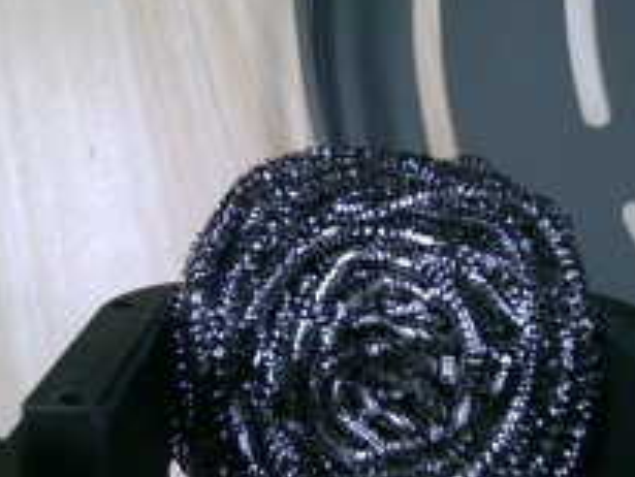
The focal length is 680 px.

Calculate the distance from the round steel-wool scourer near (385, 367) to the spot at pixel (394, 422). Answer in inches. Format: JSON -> {"result_in": 0.2}
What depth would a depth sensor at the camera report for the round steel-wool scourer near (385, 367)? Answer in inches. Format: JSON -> {"result_in": 2.5}
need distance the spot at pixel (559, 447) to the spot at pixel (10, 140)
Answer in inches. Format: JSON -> {"result_in": 7.0}
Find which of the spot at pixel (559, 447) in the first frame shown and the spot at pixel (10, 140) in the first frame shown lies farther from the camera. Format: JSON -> {"result": "spot at pixel (10, 140) in the first frame shown"}
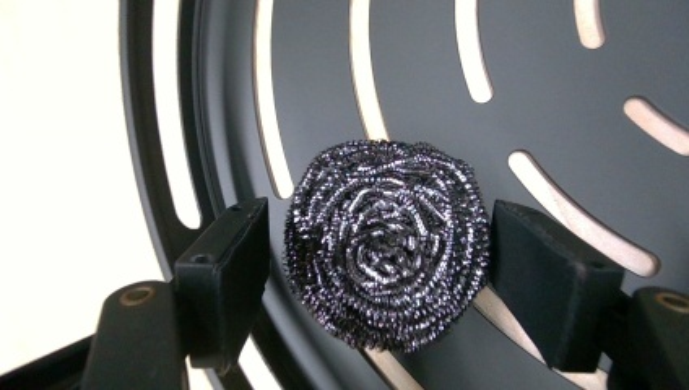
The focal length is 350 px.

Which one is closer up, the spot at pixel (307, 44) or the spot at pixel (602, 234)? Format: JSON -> {"result": "spot at pixel (602, 234)"}
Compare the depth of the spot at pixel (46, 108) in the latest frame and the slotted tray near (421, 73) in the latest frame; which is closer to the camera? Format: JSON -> {"result": "slotted tray near (421, 73) in the latest frame"}
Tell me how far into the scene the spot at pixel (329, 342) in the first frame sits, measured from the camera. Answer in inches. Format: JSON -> {"result_in": 2.6}
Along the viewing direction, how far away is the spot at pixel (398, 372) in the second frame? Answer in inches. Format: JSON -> {"result_in": 4.8}
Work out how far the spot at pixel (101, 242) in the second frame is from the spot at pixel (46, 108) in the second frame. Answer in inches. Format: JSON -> {"result_in": 2.8}
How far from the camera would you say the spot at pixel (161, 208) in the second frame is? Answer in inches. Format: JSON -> {"result_in": 5.7}
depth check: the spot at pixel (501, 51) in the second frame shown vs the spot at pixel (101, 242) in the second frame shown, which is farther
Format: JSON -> {"result": "spot at pixel (101, 242) in the second frame shown"}
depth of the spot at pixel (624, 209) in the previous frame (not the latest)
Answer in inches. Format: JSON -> {"result_in": 6.8}
